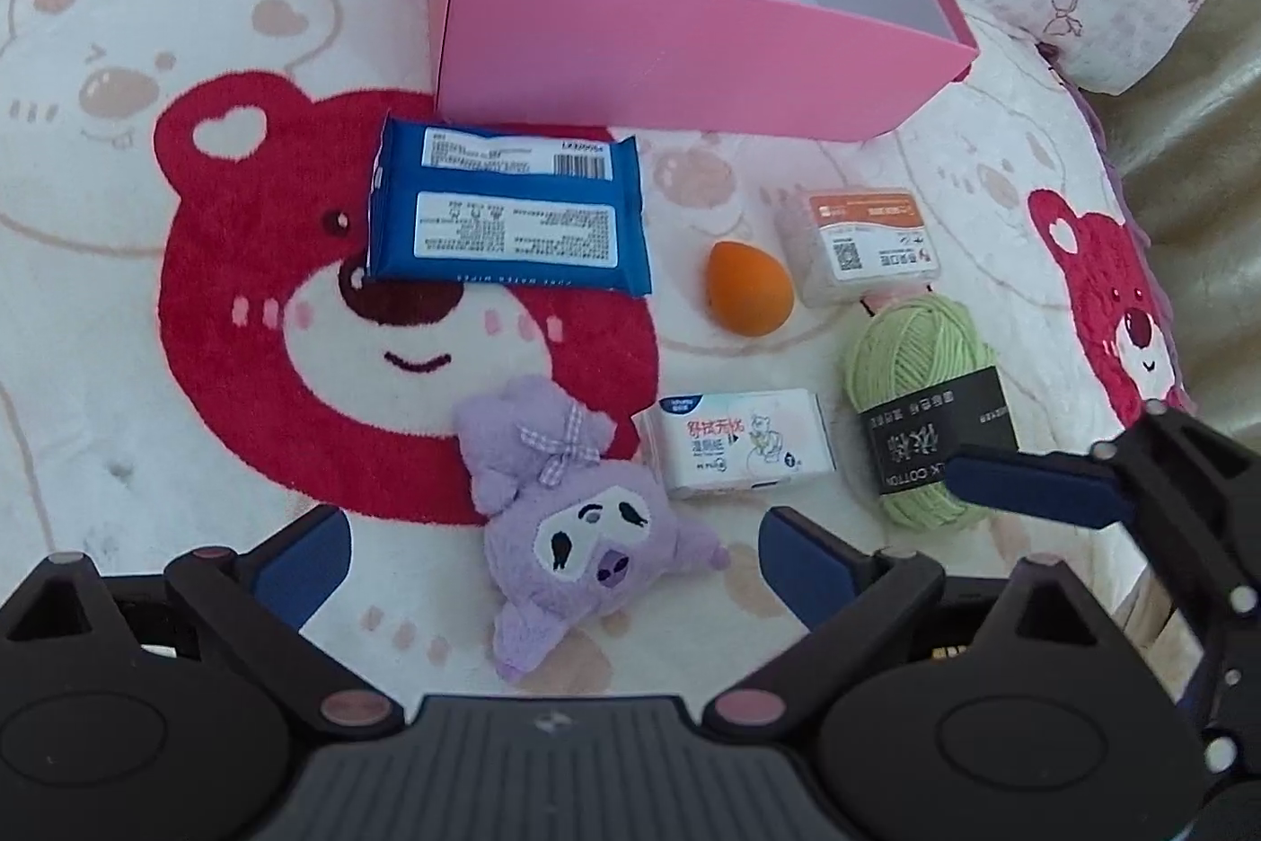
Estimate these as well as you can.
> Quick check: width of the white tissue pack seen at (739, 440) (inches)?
1.7 inches
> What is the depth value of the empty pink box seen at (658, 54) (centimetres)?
28.1 centimetres
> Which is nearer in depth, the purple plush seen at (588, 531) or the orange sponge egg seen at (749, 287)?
the purple plush
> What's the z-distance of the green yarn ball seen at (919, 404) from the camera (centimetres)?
27.0 centimetres
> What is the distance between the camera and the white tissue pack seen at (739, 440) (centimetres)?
28.4 centimetres
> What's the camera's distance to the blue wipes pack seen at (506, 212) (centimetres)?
29.2 centimetres
